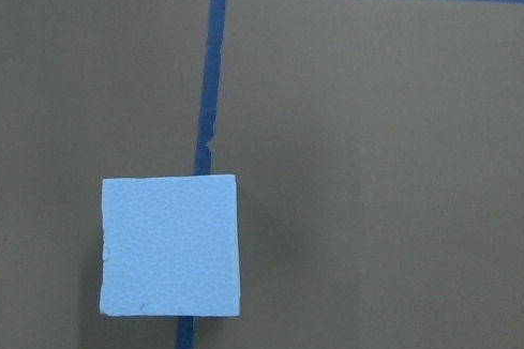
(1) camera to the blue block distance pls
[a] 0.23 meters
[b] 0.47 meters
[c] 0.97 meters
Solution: [a] 0.23 meters
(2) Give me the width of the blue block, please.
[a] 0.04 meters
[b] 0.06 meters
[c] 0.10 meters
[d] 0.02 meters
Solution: [b] 0.06 meters
